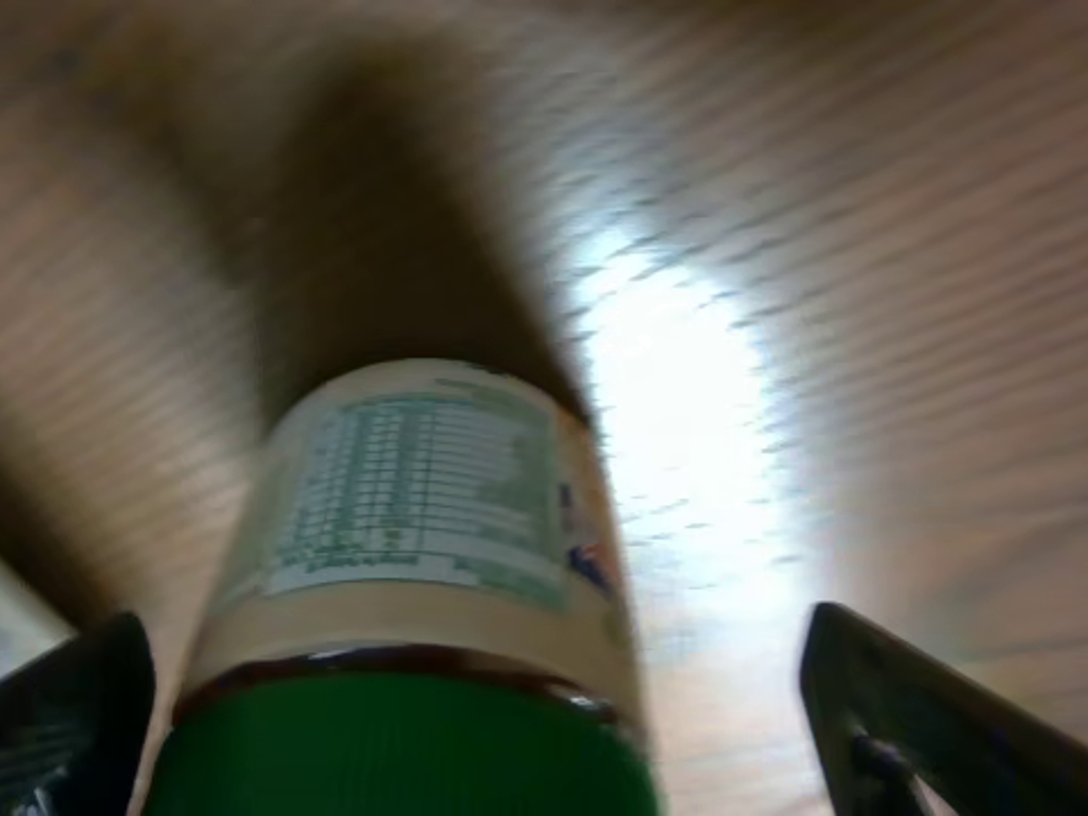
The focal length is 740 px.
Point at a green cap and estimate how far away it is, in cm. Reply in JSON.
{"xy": [368, 744], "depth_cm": 7.4}
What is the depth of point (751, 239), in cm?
11.3
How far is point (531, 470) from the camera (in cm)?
11.0
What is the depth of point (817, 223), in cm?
11.1
